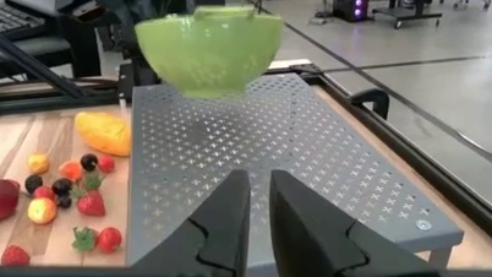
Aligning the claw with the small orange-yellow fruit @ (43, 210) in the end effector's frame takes 226mm to the left and 214mm down.
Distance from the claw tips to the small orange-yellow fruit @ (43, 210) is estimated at 438mm.
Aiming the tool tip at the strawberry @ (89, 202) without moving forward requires 173mm to the left and 210mm down.
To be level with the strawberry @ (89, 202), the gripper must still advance 320mm.
